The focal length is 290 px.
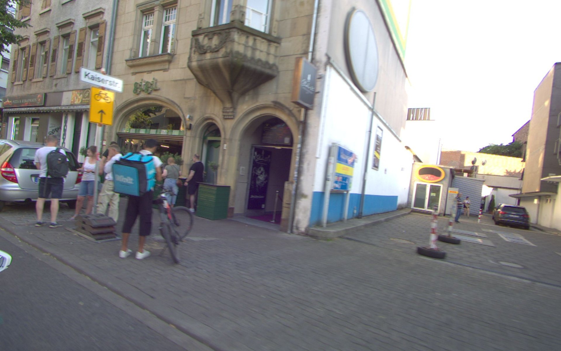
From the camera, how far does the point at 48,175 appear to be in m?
5.50

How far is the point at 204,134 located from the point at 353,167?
516cm

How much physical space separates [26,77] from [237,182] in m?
17.1

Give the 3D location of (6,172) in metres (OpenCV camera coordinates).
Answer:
(-5.66, -0.22, 5.94)

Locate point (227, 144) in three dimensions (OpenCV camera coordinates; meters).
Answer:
(-1.67, -1.16, 8.92)

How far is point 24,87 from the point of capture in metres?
17.2

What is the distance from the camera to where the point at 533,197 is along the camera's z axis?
2606 cm

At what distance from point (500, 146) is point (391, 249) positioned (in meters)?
91.5

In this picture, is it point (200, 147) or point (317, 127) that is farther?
point (200, 147)

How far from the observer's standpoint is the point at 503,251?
8671 millimetres

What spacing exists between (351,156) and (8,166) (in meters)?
8.43

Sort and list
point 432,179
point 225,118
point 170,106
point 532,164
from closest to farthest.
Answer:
1. point 225,118
2. point 170,106
3. point 432,179
4. point 532,164

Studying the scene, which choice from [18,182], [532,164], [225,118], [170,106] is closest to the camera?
[18,182]

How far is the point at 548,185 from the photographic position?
24.2 m

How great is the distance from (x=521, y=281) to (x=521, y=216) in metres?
16.6

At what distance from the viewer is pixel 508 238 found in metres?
11.8

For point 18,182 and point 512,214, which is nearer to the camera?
point 18,182

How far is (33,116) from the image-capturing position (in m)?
16.2

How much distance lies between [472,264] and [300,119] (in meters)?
5.18

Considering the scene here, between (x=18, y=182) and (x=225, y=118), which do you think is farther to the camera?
(x=225, y=118)

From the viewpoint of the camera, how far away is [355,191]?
1055cm

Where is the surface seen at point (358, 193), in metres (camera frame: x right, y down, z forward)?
(2.93, 0.36, 10.94)

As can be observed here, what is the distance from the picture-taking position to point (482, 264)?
21.0ft
